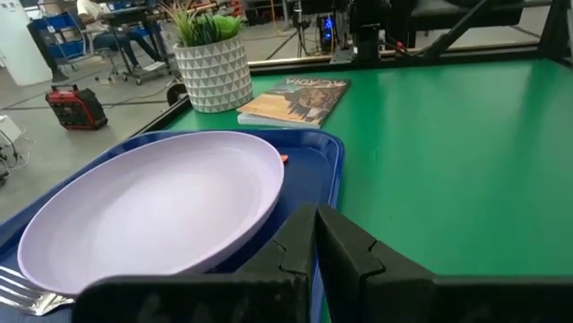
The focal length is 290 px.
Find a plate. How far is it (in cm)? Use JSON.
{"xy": [164, 210], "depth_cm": 36.2}
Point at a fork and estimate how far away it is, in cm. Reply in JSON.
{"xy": [38, 301], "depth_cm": 27.1}
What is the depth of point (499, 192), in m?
0.320
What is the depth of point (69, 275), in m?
0.274
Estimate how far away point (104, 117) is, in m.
3.520
